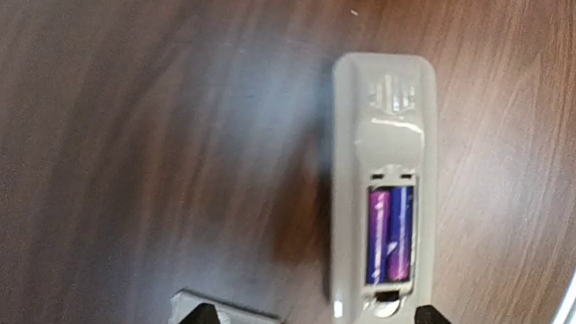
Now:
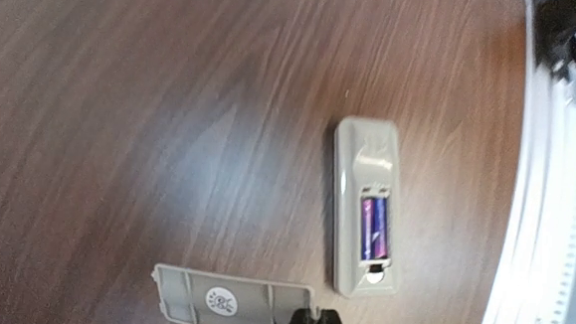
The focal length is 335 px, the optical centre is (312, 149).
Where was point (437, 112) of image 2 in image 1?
[502, 38]
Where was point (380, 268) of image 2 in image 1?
[396, 296]
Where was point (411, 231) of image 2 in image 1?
[455, 227]
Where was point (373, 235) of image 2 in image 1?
[387, 246]
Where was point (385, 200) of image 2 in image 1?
[410, 189]
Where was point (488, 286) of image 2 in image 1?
[557, 298]
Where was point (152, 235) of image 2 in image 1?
[98, 236]
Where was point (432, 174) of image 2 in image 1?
[493, 137]
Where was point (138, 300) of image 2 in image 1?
[96, 310]
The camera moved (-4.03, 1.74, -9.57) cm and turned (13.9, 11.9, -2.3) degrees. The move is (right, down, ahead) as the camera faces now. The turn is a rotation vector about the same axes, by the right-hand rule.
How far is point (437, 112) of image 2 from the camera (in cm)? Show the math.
Same point in image 1: (502, 38)
Lens distortion: too large to triangulate
Depth by eye ≈ 29.0 cm
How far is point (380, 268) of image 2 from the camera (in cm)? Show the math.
Same point in image 1: (396, 296)
Lens distortion: too large to triangulate
Depth by eye ≈ 22.0 cm
